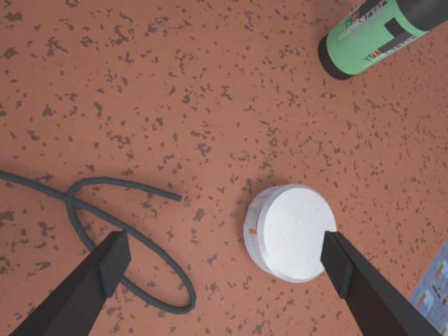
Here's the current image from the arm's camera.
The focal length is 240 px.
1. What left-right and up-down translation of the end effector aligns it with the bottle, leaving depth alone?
Adjust 15 centimeters right and 12 centimeters up.
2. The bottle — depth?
Estimated at 23 centimeters.
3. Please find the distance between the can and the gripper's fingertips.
Looks like 11 centimeters.
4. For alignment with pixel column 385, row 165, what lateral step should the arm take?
Maybe 21 centimeters right.
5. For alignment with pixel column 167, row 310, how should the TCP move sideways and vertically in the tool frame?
5 centimeters left and 10 centimeters down.
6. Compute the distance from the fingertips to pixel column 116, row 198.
Around 12 centimeters to pixel column 116, row 198.
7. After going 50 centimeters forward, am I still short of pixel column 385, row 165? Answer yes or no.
no
